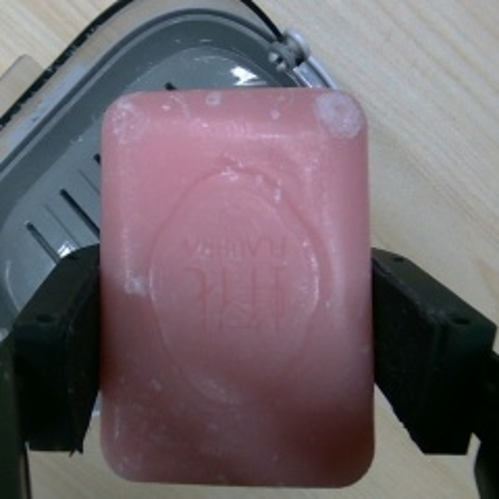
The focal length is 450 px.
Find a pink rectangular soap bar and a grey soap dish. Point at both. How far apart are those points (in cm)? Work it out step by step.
Pink rectangular soap bar: pixel (235, 381), depth ≈ 8.2 cm
Grey soap dish: pixel (11, 213), depth ≈ 15.4 cm
Gap in the image plane ≈ 7.8 cm
Depth gap = 15.4 − 8.2 = 7.2 cm
Straight-line distance = √(gap in the image plane² + depth gap²) = √(7.8² + 7.2²) = 10.6 cm
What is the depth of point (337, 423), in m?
0.082
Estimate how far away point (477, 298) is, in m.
0.181
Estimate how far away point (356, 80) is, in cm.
17.1
